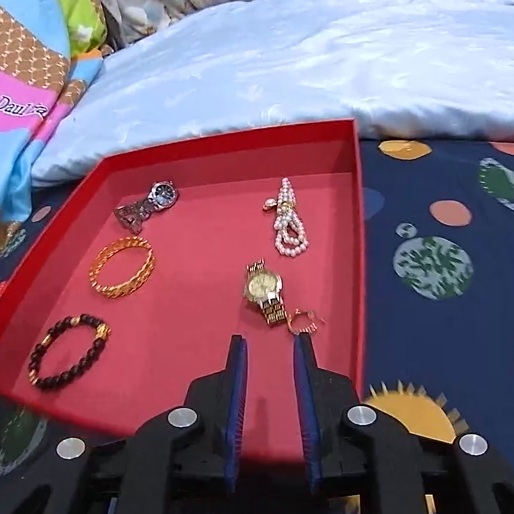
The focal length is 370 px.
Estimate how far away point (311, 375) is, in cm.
9.9
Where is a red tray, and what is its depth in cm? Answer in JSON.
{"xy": [232, 136], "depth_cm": 29.0}
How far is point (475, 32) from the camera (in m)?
0.481
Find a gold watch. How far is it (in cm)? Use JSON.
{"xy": [265, 289], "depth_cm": 21.0}
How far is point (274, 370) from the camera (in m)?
0.188
